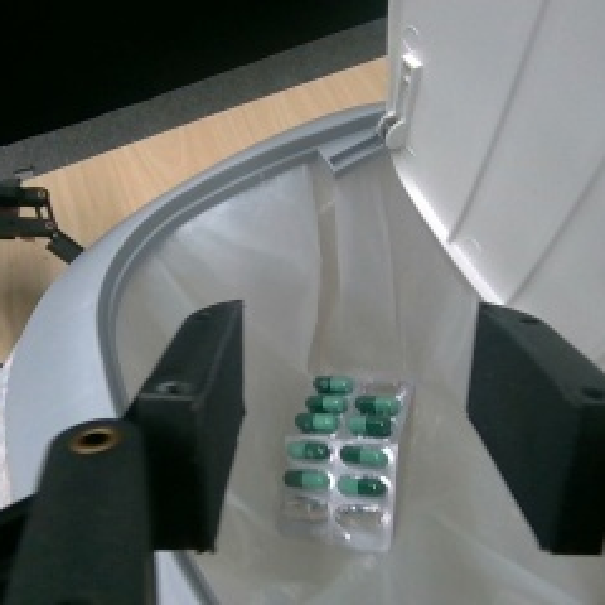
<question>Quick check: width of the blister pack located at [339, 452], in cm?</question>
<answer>5.1 cm</answer>
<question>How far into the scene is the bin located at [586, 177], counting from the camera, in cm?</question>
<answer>13.9 cm</answer>
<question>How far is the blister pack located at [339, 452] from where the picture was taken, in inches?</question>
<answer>9.7 in</answer>
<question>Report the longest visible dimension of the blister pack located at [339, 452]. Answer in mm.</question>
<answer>77 mm</answer>
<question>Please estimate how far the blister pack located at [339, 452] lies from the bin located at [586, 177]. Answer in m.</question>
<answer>0.157 m</answer>
